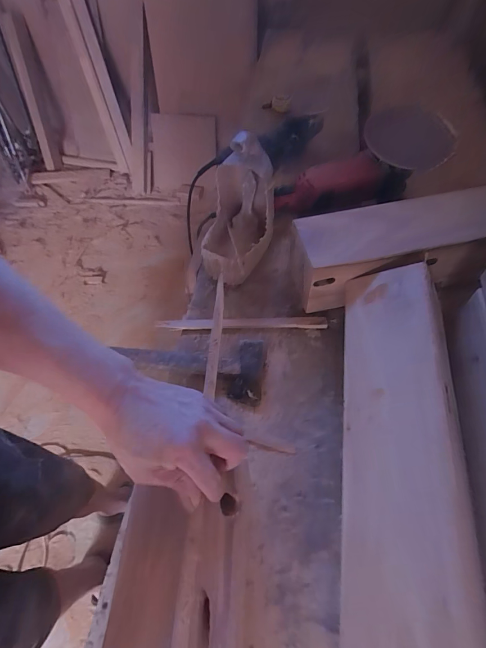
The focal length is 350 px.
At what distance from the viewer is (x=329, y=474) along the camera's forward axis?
0.48 m

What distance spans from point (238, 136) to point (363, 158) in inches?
12.27

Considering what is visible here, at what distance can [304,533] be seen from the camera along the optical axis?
17.53 inches

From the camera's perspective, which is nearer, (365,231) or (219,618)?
(219,618)

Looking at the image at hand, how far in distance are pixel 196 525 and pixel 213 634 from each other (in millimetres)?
84

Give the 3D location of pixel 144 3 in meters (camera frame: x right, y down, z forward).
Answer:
(-0.443, -1.437, 1.584)

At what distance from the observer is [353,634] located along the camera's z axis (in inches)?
13.01

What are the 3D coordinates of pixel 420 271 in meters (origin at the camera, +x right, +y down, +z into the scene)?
(0.250, -0.074, 0.498)

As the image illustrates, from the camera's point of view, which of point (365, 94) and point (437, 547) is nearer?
point (437, 547)

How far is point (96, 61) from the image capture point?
6.872 feet

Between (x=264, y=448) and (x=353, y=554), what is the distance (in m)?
0.17

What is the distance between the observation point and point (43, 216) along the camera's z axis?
205.1 centimetres

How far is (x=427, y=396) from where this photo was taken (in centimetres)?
41.7

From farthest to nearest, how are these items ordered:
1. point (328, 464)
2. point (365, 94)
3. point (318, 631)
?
1. point (365, 94)
2. point (328, 464)
3. point (318, 631)

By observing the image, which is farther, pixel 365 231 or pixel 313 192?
pixel 313 192

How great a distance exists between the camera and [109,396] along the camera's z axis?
1.028 feet

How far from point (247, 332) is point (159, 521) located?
1.078 ft

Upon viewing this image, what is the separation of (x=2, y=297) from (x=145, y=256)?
146.7 centimetres

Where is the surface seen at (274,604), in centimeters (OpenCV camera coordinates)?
(3.6, 32.2, 40.4)

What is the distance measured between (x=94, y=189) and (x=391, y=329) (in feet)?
7.21

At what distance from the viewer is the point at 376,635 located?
1.056ft

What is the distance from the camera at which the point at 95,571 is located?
91.6 cm

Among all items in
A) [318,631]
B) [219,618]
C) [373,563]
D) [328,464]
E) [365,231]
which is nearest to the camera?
[219,618]
